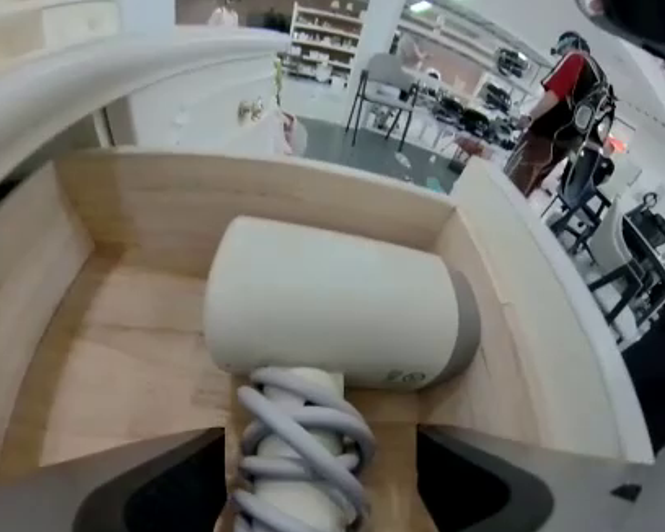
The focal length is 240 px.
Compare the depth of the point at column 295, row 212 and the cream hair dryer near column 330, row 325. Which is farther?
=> The point at column 295, row 212
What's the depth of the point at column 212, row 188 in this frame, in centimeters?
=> ~13.2 cm
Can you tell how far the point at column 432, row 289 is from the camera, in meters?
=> ~0.097 m
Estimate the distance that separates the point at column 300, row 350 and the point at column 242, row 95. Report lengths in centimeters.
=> ~35.8 cm
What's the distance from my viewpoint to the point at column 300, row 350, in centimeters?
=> ~9.7 cm
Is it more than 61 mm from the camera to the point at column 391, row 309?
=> Yes
